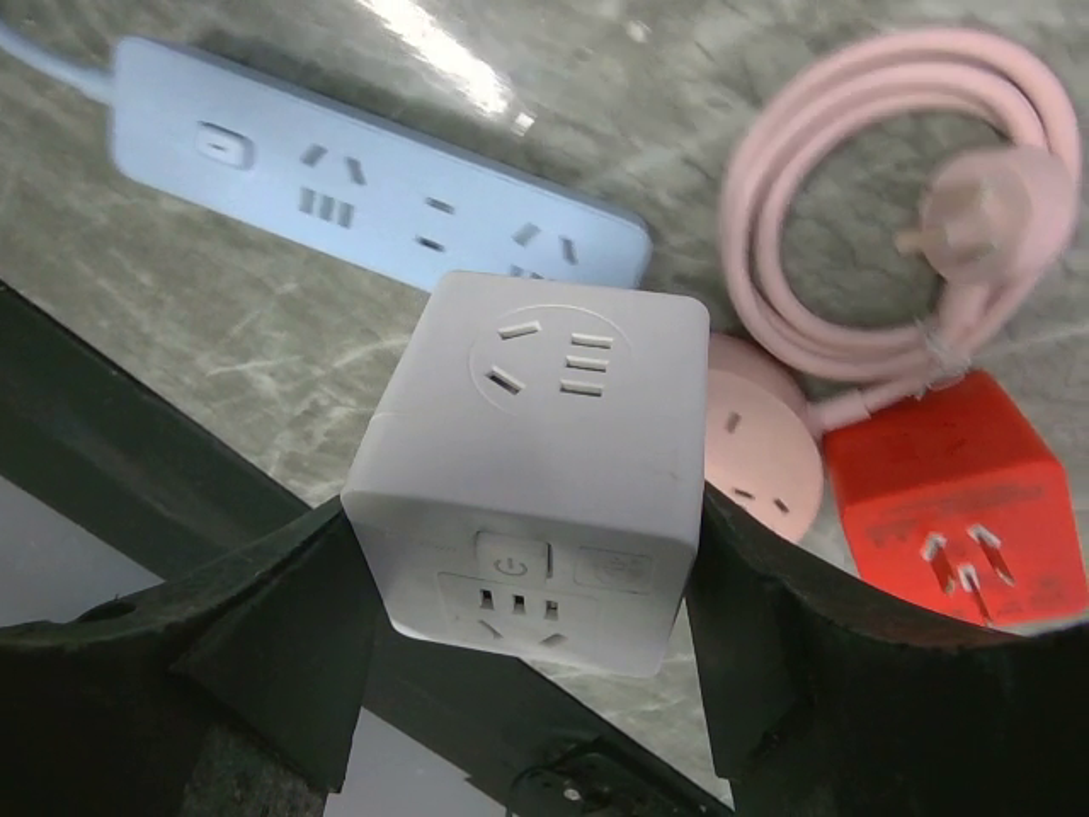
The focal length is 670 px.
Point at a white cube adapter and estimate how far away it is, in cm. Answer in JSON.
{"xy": [523, 494], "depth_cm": 10.7}
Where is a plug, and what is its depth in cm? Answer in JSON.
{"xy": [950, 489], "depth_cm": 19.1}
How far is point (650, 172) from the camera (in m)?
0.215
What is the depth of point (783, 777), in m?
0.077
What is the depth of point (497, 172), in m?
0.199
